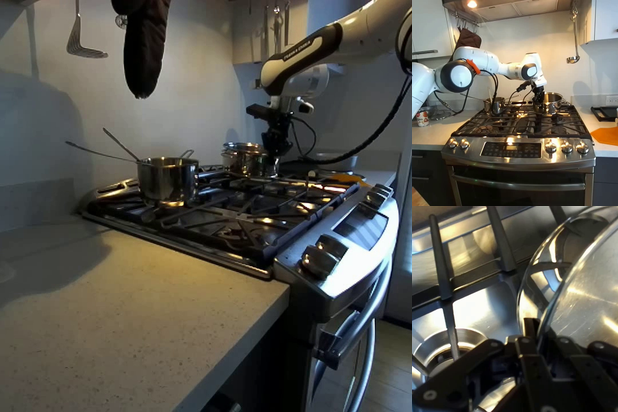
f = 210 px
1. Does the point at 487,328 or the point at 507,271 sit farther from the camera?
point at 487,328
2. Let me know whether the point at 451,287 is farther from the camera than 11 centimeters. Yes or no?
Yes
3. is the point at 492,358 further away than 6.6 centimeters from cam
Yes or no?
Yes
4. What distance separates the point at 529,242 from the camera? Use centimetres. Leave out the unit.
30.4
